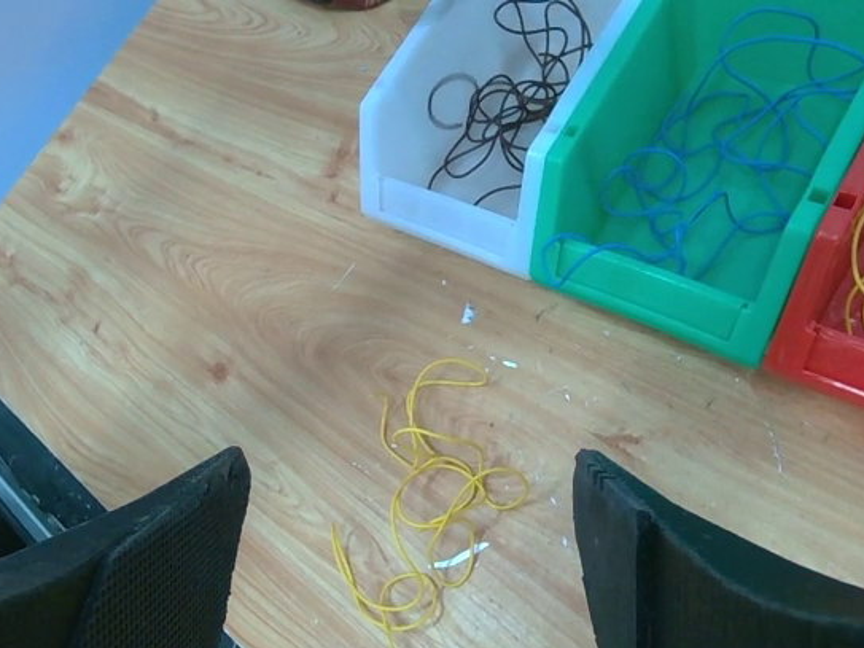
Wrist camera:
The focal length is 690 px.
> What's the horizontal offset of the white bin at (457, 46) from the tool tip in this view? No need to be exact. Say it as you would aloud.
sixteen millimetres right
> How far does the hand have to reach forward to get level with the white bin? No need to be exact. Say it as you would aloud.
three hundred thirty-four millimetres
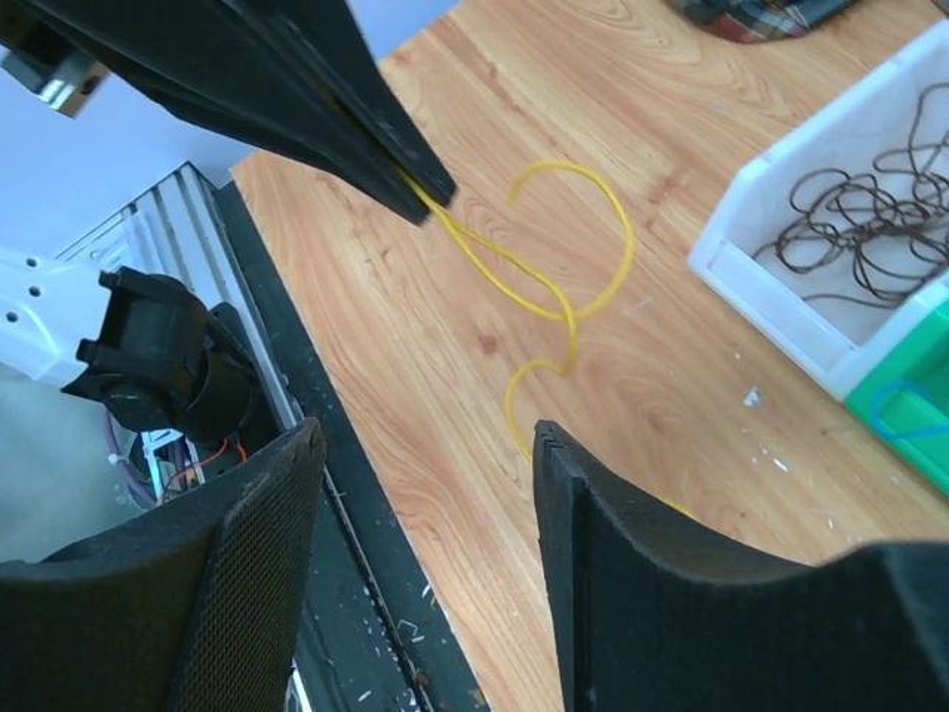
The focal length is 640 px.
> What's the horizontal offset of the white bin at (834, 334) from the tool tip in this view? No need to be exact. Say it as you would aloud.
two hundred four millimetres right
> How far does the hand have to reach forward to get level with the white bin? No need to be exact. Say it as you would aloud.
one hundred forty-one millimetres
